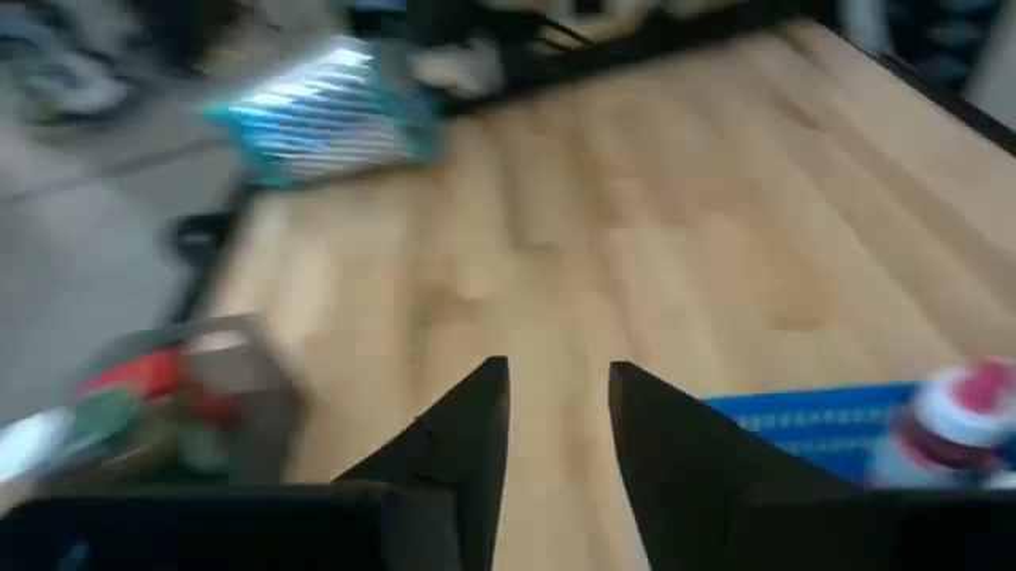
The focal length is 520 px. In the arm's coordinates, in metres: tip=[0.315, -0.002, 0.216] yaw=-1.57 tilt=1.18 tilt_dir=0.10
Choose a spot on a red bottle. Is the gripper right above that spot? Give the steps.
Red bottle: at (950, 430)
Where the gripper would land: below the picture
Offset right in the picture: about 0.134 m
Offset up in the picture: about 0.040 m
Picture right, in the arm's axes = (cos(yaw), sin(yaw)) = (cos(-1.57), sin(-1.57)) = (0.001, -1.000)
Picture up, in the arm's axes = (-sin(yaw), cos(yaw)) = (1.000, 0.001)
Move = offset right * picture right + offset up * picture up = 0.134 * (0.001, -1.000) + 0.040 * (1.000, 0.001) = (0.040, -0.134) m
Goal = tip + move = (0.315, -0.002) + (0.040, -0.134) = (0.355, -0.136) m
Distance to move = sqrt(0.040^2 + (-0.134)^2) = 0.140 m
Lined up (within 0.02 m)? 0.140 >= 0.02, so no
